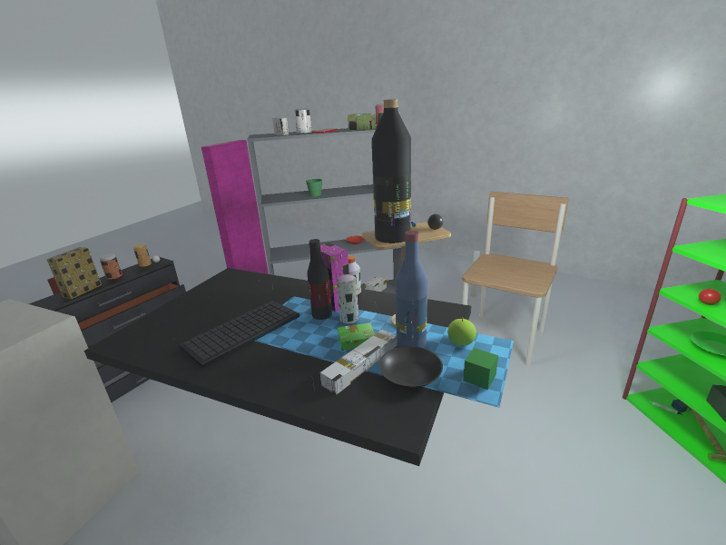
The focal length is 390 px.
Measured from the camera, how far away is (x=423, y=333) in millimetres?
940

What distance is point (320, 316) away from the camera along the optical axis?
1.11 meters

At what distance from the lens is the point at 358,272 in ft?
4.02

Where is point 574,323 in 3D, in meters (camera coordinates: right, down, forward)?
(1.368, 0.331, 2.498)

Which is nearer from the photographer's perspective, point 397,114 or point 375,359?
point 397,114

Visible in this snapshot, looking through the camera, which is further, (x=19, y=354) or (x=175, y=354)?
(x=19, y=354)

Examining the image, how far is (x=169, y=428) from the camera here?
6.098 feet

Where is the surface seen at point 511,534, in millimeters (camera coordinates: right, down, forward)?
(516, 910, 1344)

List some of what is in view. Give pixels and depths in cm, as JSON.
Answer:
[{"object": "bowl", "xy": [410, 366], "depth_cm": 90.3}, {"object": "bottle", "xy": [411, 297], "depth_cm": 88.6}, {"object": "box", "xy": [357, 361], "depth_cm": 87.5}]

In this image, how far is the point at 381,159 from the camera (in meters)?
0.84

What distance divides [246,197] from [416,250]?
219.9 centimetres

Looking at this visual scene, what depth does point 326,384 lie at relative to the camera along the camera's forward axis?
0.85 metres

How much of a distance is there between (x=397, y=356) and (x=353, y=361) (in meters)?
0.11

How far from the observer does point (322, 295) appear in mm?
1087

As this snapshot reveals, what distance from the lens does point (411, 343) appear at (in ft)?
3.08

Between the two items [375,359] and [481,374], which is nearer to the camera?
[481,374]

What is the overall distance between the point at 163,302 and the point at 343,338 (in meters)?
1.63

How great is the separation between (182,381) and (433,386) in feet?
1.89
